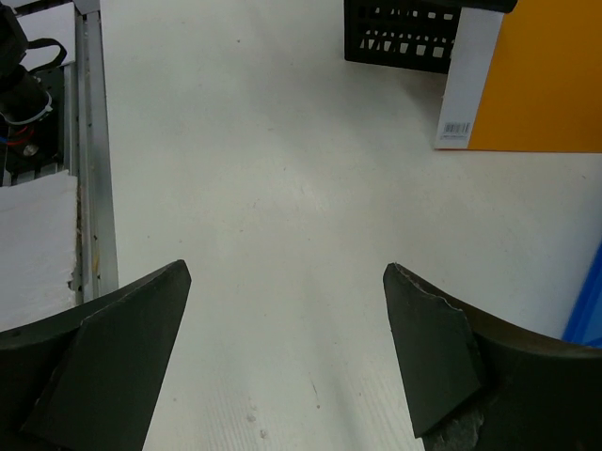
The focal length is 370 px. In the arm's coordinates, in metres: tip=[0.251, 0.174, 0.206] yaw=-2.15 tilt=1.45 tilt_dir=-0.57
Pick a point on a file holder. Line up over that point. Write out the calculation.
File holder: pixel (404, 38)
Where the gripper would land: (311, 370)
Offset right in the image ~ 0.123 m
Offset up in the image ~ 0.379 m
Image right, in the arm's axes = (cos(yaw), sin(yaw)) = (cos(-2.15), sin(-2.15)) = (-0.547, -0.837)
Image up, in the arm's axes = (-sin(yaw), cos(yaw)) = (0.837, -0.547)
Move = offset right * image right + offset up * image up = 0.123 * (-0.547, -0.837) + 0.379 * (0.837, -0.547) = (0.250, -0.310) m
New position = tip + move = (0.251, 0.174) + (0.250, -0.310) = (0.501, -0.136) m
Length of the move = sqrt(0.250**2 + (-0.310)**2) = 0.398 m
Lined up before moving (within 0.02 m)? 0.398 >= 0.02, so no
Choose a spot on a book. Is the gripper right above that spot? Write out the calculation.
Book: pixel (536, 85)
Where the gripper would land: (311, 370)
Offset right in the image ~ 0.223 m
Offset up in the image ~ 0.240 m
Image right, in the arm's axes = (cos(yaw), sin(yaw)) = (cos(-2.15), sin(-2.15)) = (-0.547, -0.837)
Image up, in the arm's axes = (-sin(yaw), cos(yaw)) = (0.837, -0.547)
Move = offset right * image right + offset up * image up = 0.223 * (-0.547, -0.837) + 0.240 * (0.837, -0.547) = (0.079, -0.318) m
New position = tip + move = (0.251, 0.174) + (0.079, -0.318) = (0.330, -0.144) m
Length of the move = sqrt(0.079**2 + (-0.318)**2) = 0.328 m
Lined up (within 0.02 m)? 0.328 >= 0.02, so no
